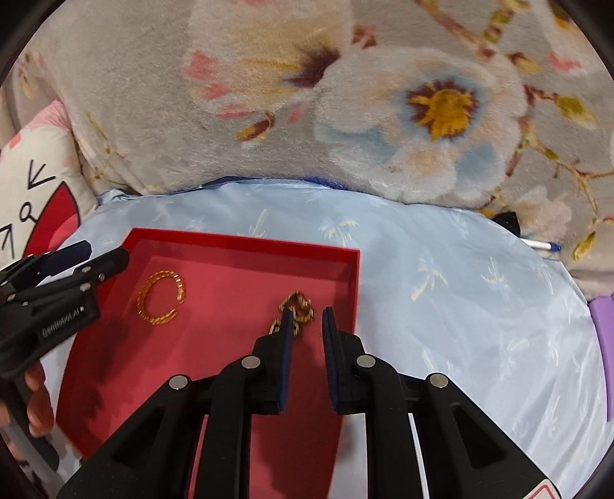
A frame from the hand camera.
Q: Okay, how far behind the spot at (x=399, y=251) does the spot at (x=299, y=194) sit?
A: 5.7 cm
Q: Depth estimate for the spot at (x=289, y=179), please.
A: 29.2 cm
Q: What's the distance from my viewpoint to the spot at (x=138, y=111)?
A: 20.9 cm
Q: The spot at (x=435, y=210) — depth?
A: 25.6 cm
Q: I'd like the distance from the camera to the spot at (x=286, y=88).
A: 18.4 cm
